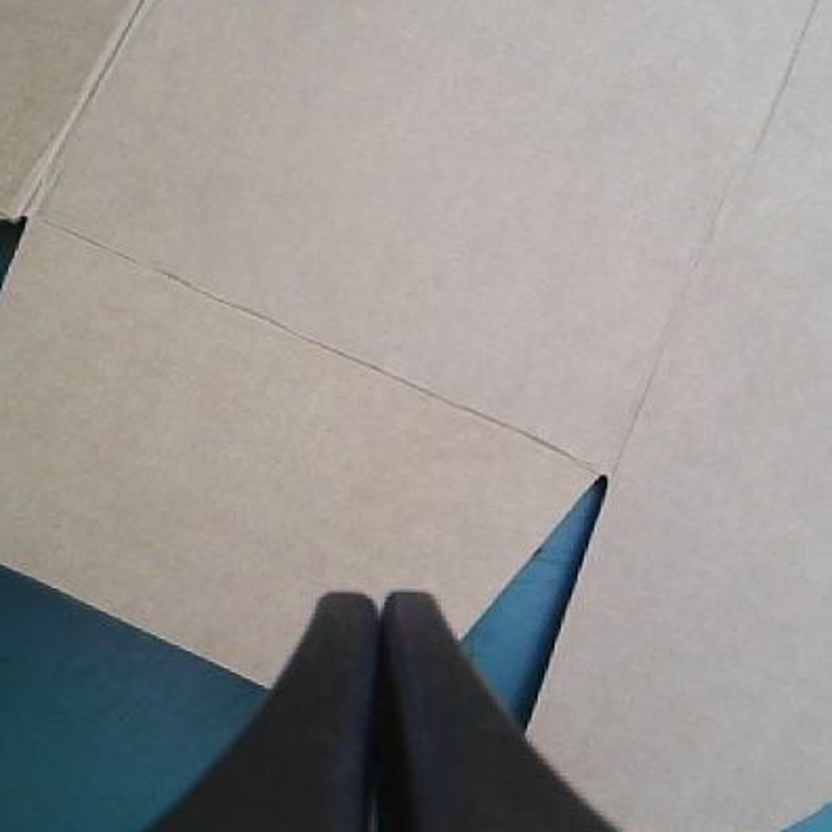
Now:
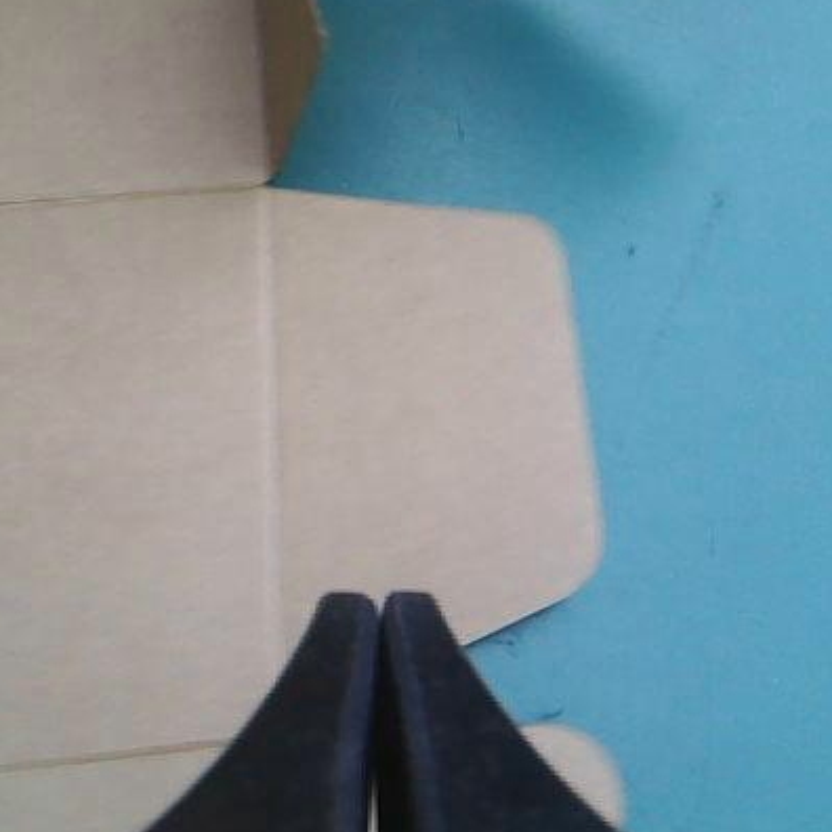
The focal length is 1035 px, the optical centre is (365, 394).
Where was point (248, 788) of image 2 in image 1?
on the gripper
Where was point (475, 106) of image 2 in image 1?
out of view
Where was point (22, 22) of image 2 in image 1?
out of view
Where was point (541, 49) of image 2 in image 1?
out of view
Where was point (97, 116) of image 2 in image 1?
out of view
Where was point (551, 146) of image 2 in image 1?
out of view
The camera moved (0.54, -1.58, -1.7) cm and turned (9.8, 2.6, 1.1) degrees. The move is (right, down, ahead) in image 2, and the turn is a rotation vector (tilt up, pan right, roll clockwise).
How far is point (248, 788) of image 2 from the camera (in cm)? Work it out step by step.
In image 1: it moves with the camera, so can't triangulate
Estimated depth ≈ 7.8 cm
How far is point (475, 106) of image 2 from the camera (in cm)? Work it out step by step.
In image 1: out of view, so can't triangulate
Estimated depth ≈ 37.6 cm
